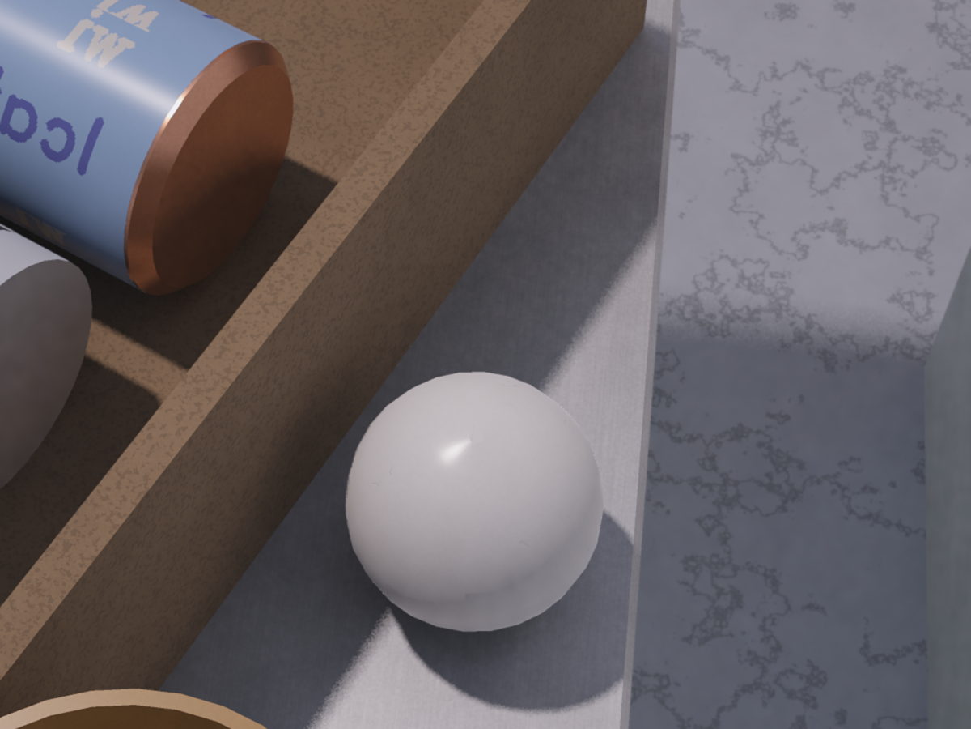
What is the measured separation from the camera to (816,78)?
64.82 inches

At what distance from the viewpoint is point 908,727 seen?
1353 mm

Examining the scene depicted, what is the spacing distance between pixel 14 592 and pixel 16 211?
0.126 metres

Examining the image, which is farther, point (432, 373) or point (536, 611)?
point (432, 373)

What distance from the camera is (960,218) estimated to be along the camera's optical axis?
5.168 feet

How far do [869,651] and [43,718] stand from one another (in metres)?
1.089

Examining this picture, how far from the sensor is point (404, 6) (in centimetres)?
55.5

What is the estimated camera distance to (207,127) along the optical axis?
0.461 meters

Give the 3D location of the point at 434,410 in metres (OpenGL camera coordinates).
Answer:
(-0.011, -0.010, -0.428)

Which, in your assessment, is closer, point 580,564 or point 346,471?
point 580,564

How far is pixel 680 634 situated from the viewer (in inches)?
54.55

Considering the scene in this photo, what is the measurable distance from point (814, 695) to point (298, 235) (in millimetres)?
1005

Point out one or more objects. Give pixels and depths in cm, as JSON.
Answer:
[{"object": "ball", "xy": [474, 501], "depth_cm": 41.7}]

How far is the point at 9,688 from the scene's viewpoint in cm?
37.7

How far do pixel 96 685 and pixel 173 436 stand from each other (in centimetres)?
5.7

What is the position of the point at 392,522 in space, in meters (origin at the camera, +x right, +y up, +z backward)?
(-0.019, -0.033, -0.423)

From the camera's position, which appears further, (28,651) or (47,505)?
(47,505)

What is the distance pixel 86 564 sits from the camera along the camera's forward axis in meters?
0.385
